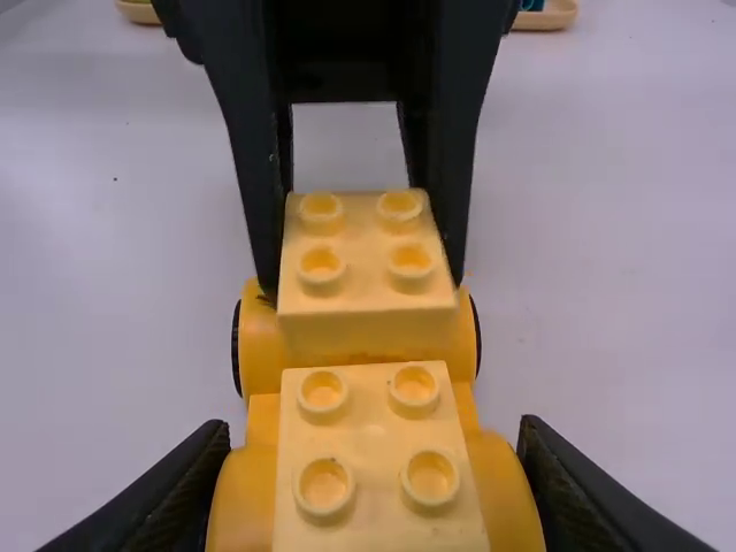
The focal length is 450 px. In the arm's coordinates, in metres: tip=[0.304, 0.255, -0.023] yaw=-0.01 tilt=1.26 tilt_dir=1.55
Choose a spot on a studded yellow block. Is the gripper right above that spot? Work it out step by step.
Studded yellow block: pixel (375, 447)
Going straight down, the gripper lands at: (372, 446)
Error right in the picture ≈ -0.001 m
Error up in the picture ≈ -0.011 m
Picture right, in the arm's axes = (cos(yaw), sin(yaw)) = (cos(-0.01), sin(-0.01)) = (1.000, -0.010)
Picture up, in the arm's axes = (-sin(yaw), cos(yaw)) = (0.010, 1.000)
Move = error right * picture right + error up * picture up = -0.001 * (1.000, -0.010) + (-0.011) * (0.010, 1.000) = (-0.001, -0.011) m
New position = tip + move = (0.304, 0.255) + (-0.001, -0.011) = (0.303, 0.244) m
Length of the move = sqrt((-0.001)^2 + (-0.011)^2) = 0.011 m
Lined up (within 0.02 m)? 0.011 < 0.02, so yes
